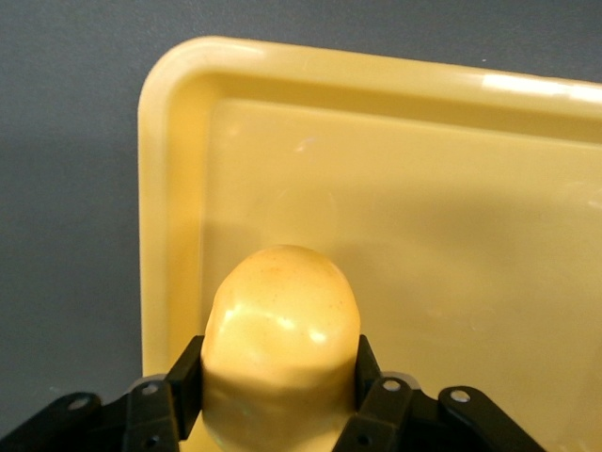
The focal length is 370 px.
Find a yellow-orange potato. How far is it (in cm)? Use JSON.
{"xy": [282, 334], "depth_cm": 12.0}
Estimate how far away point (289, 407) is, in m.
0.12
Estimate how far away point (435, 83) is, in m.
0.16
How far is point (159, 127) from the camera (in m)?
0.17
